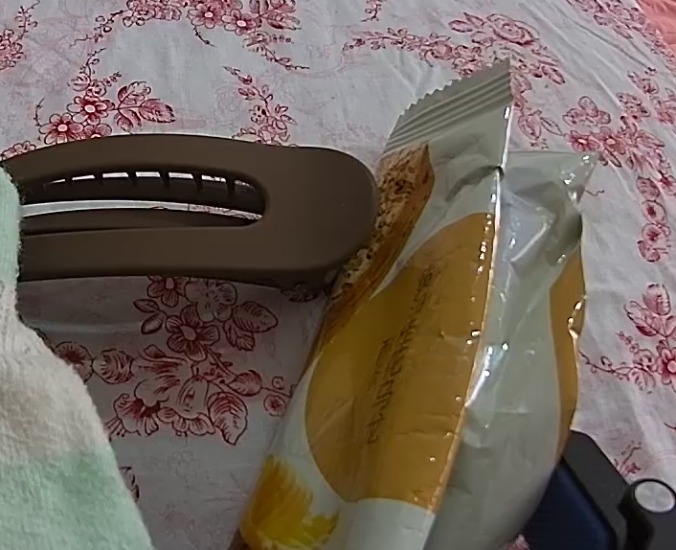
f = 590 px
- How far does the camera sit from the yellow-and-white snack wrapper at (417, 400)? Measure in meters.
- 0.084 meters.
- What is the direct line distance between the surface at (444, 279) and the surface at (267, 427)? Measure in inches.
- 1.8 inches.
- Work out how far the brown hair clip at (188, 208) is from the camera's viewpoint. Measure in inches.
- 4.4 inches.
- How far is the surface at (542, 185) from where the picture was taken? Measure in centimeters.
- 11.0 centimeters.
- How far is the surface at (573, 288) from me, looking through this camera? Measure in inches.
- 3.9 inches.
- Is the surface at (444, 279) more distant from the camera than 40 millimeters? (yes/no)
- Yes.
